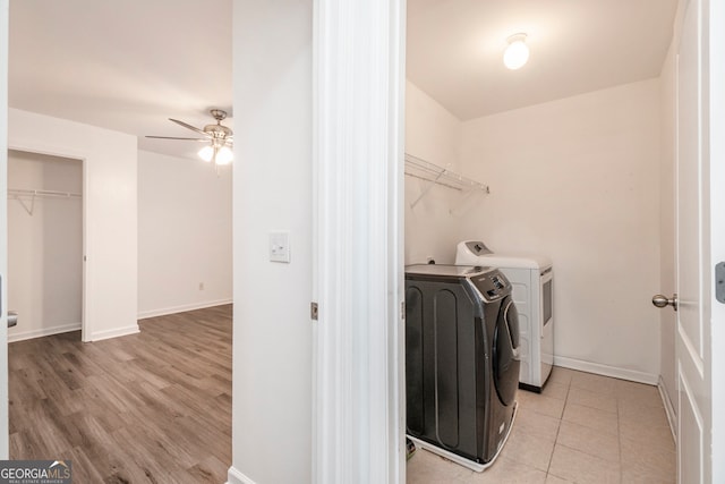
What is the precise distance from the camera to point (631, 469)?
1.60 m

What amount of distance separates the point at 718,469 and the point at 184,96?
11.7 feet

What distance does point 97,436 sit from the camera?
6.08ft

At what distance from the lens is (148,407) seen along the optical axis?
7.16ft

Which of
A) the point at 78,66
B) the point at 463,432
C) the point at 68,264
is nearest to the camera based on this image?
the point at 463,432

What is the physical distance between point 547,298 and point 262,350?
227 centimetres

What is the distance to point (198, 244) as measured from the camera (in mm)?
5227

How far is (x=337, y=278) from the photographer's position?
95 cm

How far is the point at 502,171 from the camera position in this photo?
3078 millimetres

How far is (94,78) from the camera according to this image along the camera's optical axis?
2.51m

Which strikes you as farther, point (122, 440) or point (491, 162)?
point (491, 162)

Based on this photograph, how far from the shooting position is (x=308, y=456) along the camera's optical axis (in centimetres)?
117

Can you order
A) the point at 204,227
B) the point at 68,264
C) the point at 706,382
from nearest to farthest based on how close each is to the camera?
1. the point at 706,382
2. the point at 68,264
3. the point at 204,227

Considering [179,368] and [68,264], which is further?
[68,264]

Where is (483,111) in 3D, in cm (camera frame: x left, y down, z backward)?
(-114, -123, -305)

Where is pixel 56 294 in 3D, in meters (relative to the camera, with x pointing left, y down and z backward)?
(3.71, 0.63, -3.91)

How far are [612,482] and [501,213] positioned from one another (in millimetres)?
2104

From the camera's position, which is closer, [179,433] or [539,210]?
[179,433]

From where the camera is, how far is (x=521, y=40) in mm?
1936

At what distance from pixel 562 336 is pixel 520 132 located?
1862 millimetres

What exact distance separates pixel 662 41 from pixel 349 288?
2.54 metres

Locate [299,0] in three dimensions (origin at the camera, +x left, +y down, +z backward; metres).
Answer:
(0.23, -0.89, -1.20)

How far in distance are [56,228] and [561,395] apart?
5.53 metres
